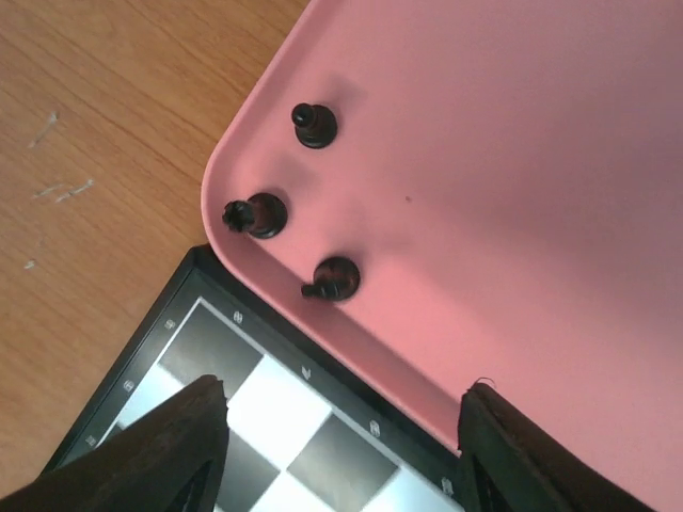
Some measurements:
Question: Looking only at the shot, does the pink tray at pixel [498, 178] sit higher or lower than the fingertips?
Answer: The pink tray at pixel [498, 178] is higher in the shot.

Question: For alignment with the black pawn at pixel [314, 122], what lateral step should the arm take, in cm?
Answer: Looks like 1.1cm to the left.

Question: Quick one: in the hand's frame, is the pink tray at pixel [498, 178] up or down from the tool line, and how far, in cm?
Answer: The gripper should go 3.3cm up.

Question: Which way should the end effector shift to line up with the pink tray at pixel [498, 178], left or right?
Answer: That's right.

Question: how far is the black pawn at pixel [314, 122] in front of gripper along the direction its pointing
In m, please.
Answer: 0.070m in the pointing direction.

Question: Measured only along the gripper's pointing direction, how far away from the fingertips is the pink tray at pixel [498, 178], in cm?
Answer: 7.3cm more.

